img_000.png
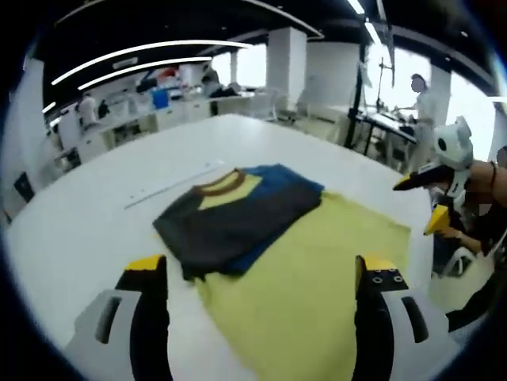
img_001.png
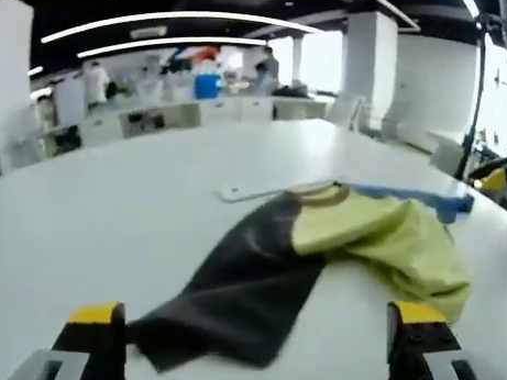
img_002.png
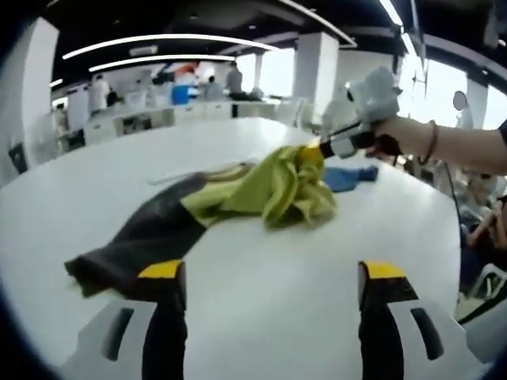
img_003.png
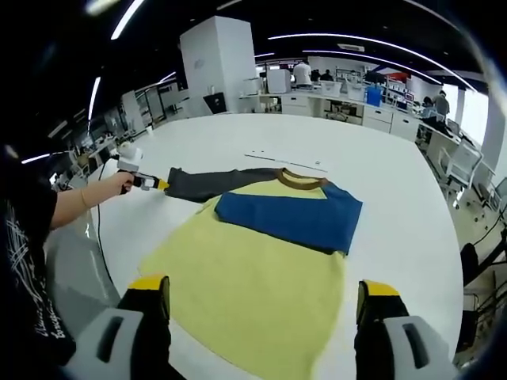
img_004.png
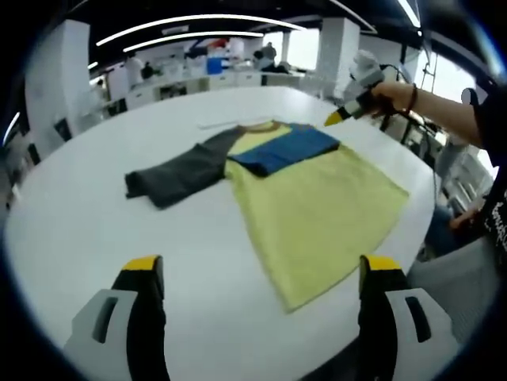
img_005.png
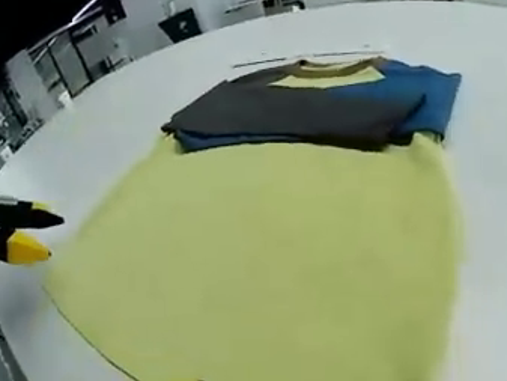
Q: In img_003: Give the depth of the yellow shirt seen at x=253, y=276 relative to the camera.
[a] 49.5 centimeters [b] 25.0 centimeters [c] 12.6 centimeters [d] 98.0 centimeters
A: [b] 25.0 centimeters
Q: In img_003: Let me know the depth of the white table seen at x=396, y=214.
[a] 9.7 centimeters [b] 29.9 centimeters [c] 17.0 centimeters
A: [b] 29.9 centimeters
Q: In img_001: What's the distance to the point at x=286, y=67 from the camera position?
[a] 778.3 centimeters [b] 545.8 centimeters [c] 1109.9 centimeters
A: [b] 545.8 centimeters
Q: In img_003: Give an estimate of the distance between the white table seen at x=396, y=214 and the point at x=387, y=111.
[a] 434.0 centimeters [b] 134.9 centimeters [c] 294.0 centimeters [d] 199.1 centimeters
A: [d] 199.1 centimeters
